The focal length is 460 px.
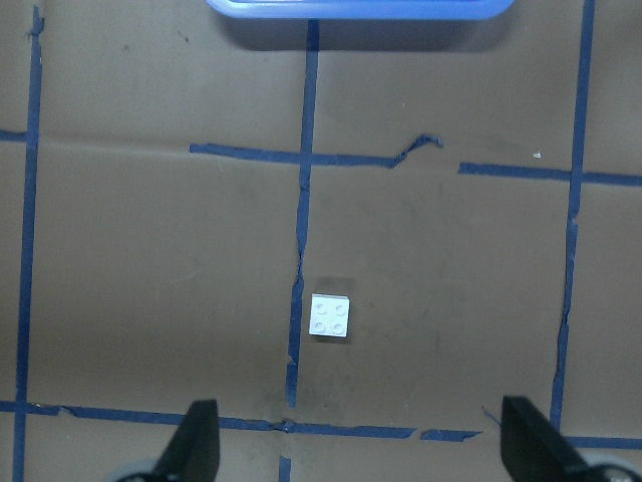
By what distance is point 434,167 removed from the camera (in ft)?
1.334

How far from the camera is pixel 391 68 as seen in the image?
403 mm

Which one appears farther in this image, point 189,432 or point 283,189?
point 283,189

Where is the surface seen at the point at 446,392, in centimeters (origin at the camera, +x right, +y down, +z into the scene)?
(10.7, 13.7, 41.3)

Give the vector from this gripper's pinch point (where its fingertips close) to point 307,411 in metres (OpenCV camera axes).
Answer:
(-0.028, 0.094, 0.253)

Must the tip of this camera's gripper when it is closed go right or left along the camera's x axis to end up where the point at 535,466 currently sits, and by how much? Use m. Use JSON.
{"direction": "right", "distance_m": 0.044}

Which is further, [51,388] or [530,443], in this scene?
[51,388]

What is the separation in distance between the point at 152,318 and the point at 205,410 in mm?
299

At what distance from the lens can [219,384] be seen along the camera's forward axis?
1.350 feet

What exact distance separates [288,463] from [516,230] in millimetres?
290

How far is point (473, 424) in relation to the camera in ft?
1.358

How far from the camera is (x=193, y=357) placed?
41.1 centimetres

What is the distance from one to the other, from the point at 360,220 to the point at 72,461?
336 mm

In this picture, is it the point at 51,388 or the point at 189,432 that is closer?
the point at 189,432

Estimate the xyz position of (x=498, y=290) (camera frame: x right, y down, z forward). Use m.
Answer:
(0.151, 0.047, 0.410)

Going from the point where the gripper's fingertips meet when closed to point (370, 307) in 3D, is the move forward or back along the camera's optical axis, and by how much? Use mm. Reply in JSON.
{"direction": "forward", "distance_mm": 251}

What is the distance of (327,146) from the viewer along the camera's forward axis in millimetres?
405

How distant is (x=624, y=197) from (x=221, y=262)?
0.361 m

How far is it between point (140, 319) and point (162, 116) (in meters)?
0.179

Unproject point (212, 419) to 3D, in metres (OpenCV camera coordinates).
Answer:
(-0.034, 0.053, 0.136)

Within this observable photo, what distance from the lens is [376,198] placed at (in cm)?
40.7

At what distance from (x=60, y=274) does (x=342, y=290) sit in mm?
249

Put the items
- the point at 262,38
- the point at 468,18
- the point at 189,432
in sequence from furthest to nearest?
the point at 262,38 → the point at 468,18 → the point at 189,432

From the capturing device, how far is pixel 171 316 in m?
0.409

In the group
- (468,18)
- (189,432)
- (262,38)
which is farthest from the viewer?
(262,38)

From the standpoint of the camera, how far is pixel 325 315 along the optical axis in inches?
15.38

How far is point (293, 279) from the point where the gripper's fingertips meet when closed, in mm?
254
